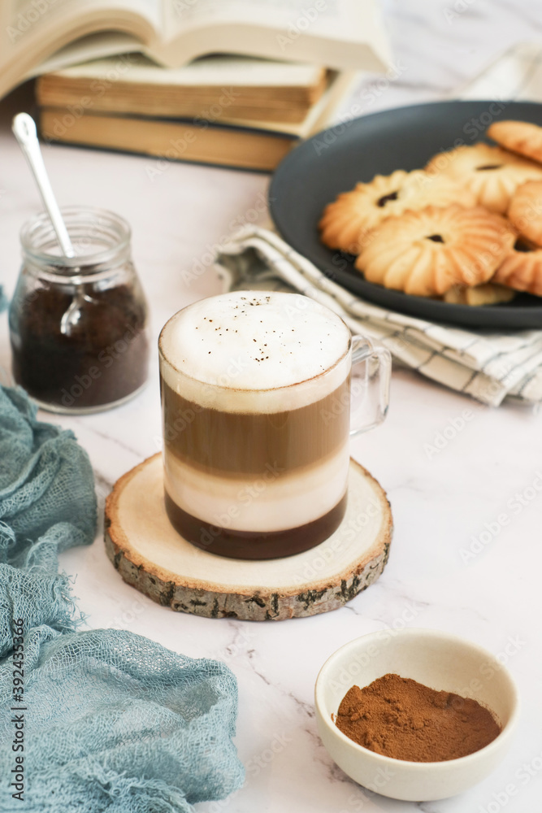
How wide does the hand have to open to take the glass jar (centimeters)? Answer in JSON.
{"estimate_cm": 6.9}
In the real world, how wide is the small ceramic bowl (centimeters)? Answer in JSON.
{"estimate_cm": 7.6}
Of the wooden slice coaster and the glass jar, which has the smaller depth? Answer in JSON.
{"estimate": "wooden slice coaster"}
Between the small ceramic bowl and the metal spoon, which is nearer the lens? Answer in JSON.
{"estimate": "small ceramic bowl"}
